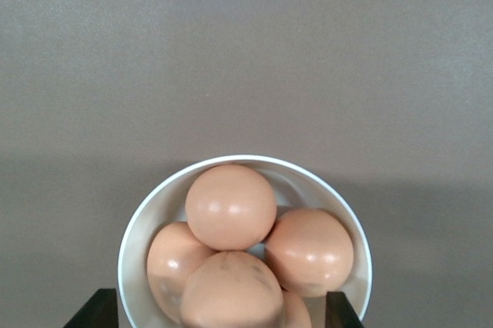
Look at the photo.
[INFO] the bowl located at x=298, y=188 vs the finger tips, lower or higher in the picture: higher
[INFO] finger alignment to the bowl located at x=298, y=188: 3.8cm right and 4.5cm up
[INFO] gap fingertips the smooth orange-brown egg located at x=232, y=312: 3.2cm
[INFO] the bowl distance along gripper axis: 3.6cm
